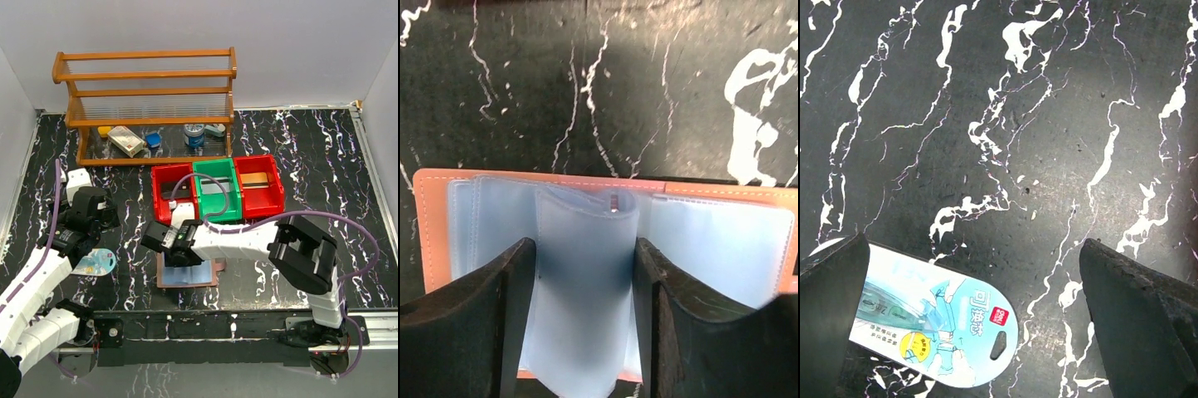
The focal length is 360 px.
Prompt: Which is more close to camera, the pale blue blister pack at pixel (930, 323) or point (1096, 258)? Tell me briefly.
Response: Should be point (1096, 258).

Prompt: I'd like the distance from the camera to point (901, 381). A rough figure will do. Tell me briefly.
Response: It's roughly 0.26 m from the lens.

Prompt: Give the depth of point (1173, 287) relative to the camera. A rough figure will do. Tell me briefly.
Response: I'd estimate 0.09 m.

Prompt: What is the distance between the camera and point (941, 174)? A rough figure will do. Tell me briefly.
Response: That's 0.27 m.

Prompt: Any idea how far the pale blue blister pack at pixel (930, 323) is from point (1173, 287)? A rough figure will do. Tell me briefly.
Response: I'd say 0.20 m.

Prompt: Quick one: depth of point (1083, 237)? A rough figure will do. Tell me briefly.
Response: 0.27 m from the camera.

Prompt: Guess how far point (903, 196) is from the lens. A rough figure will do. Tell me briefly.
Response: That's 0.27 m.

